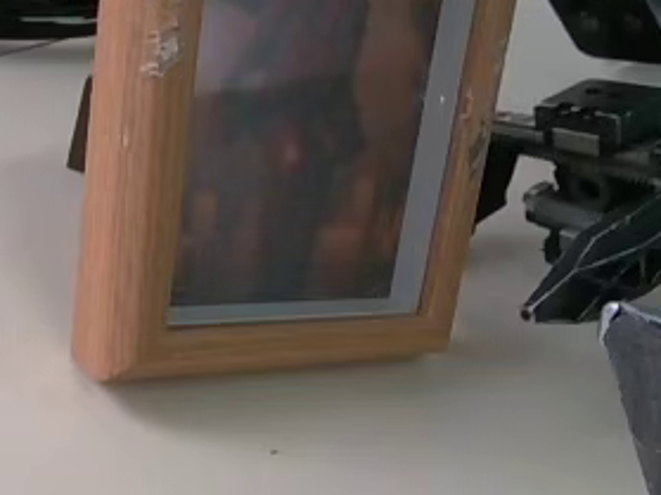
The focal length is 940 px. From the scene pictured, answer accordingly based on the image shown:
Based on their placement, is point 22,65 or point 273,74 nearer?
point 273,74

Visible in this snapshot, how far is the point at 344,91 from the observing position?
26.6cm

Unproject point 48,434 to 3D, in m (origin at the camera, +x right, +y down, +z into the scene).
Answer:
(-0.070, 0.046, 0.223)

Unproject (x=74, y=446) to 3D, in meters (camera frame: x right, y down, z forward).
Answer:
(-0.063, 0.049, 0.223)

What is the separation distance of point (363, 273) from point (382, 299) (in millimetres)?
11

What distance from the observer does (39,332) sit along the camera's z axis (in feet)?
0.811

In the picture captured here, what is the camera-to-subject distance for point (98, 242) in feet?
0.757

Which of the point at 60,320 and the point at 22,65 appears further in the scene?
the point at 22,65

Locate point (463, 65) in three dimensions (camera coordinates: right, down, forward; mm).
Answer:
(38, -53, 282)

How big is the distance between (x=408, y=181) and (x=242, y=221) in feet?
0.185

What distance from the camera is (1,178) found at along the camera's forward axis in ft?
0.948

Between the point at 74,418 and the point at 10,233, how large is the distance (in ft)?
0.233

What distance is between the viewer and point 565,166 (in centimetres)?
33.7

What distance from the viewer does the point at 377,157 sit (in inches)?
10.90

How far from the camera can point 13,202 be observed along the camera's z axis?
282 millimetres

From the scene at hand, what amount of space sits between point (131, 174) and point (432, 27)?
0.338 ft

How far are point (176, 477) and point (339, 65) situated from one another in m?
0.120

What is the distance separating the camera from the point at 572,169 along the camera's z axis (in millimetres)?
335

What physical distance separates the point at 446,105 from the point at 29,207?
5.14 inches

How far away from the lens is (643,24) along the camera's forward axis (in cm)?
31.7
